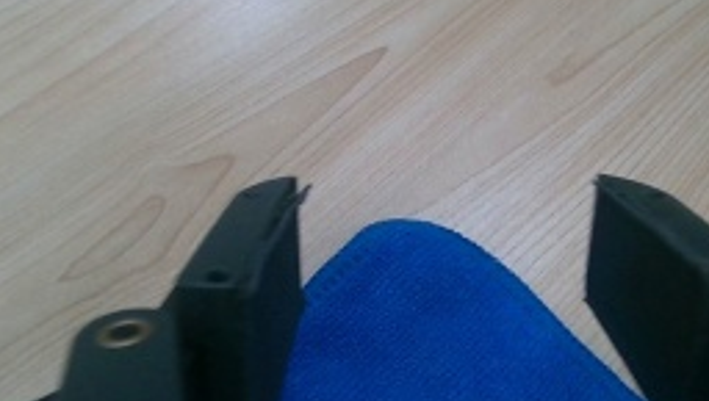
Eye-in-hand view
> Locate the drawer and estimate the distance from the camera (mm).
drawer not found
> Distance of the spot at (402, 178) from the lens?
196 mm
> How far from the camera would you say the spot at (317, 92) is?
213 mm
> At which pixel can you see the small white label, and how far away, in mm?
not in view
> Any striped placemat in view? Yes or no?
no
> Locate the cloth with one point.
(447, 366)
